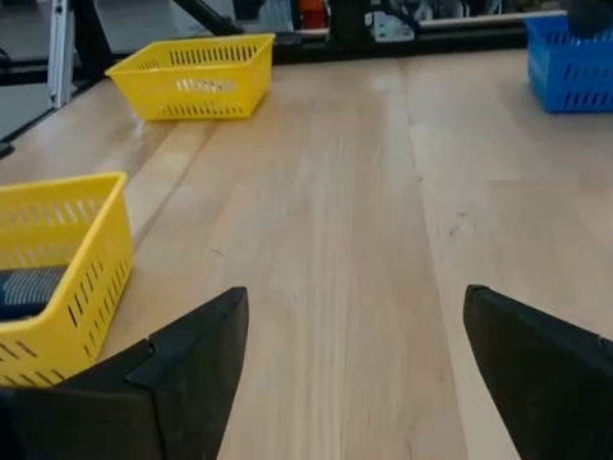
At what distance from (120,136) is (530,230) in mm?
390

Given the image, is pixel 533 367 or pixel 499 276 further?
pixel 499 276

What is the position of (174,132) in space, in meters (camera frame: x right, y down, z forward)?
(-0.135, -0.100, 0.424)

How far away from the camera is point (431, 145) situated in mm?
341

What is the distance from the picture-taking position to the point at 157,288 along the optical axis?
24.2 cm

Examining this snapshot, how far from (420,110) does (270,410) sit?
1.048ft

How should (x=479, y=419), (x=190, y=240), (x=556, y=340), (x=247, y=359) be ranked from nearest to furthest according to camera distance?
1. (x=556, y=340)
2. (x=479, y=419)
3. (x=247, y=359)
4. (x=190, y=240)

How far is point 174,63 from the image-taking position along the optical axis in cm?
50.4

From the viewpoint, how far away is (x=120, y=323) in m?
0.223

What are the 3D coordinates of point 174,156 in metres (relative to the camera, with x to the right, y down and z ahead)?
(-0.121, -0.067, 0.379)

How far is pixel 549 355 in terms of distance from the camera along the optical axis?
7.1cm

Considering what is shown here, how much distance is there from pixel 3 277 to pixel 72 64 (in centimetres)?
43.4

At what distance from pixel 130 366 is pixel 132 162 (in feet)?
1.153

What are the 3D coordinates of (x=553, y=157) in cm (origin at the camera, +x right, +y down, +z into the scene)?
(18.6, -5.4, 30.3)

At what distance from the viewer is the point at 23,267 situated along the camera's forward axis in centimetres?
25.9

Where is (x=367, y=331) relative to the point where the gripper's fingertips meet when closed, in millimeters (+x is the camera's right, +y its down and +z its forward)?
(17, 30, 91)

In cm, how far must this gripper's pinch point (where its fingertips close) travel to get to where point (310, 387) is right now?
8.8

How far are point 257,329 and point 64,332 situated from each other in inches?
3.34

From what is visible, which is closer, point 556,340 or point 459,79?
point 556,340

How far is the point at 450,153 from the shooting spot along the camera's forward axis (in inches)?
12.83

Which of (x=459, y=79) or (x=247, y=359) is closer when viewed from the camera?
(x=247, y=359)

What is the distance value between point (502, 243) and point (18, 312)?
0.265 m

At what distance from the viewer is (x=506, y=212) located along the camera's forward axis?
0.259 m

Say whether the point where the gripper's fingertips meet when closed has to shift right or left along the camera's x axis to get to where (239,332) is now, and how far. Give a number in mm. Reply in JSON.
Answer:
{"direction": "left", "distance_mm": 28}

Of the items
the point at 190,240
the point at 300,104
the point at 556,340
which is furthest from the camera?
the point at 300,104

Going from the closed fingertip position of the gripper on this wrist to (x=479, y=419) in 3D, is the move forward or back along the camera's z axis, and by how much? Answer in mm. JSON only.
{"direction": "forward", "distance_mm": 51}

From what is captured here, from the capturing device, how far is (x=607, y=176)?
27.7 centimetres
